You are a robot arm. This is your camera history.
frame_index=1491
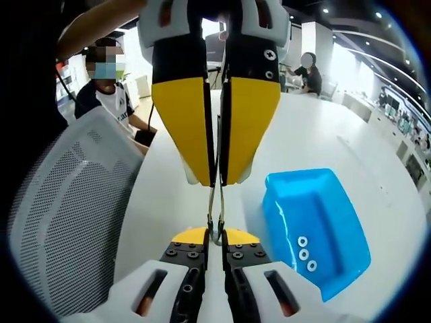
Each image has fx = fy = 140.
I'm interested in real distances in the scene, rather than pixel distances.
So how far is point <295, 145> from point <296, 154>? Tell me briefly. Looks like 1.5 in.
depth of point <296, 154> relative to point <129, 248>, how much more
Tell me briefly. Just about 5.3 in.
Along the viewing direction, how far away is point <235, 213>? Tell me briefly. 7.5 in from the camera.
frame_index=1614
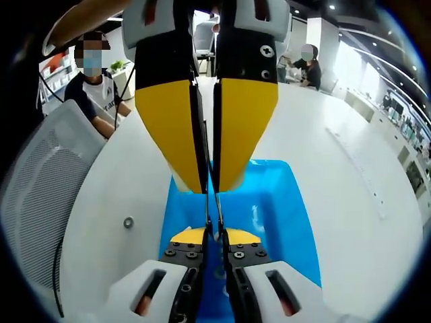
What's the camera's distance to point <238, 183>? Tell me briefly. Maybe 2.5 in.
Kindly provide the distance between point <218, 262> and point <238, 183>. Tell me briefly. I get 4.1 in.
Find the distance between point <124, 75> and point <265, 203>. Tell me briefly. Roughly 127.5 in.
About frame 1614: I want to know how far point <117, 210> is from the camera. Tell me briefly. Its depth is about 6.0 in.
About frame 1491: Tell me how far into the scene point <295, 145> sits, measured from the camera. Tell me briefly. Approximately 11.9 in.
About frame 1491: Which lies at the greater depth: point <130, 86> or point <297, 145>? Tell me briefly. point <130, 86>
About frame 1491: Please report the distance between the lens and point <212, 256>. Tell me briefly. Around 5.8 in.
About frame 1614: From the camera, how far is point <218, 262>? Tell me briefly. Roughly 4.6 in from the viewpoint.
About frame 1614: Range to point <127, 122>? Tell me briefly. 12.4 in, roughly.
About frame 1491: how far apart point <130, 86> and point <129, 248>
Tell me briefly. 132.8 in
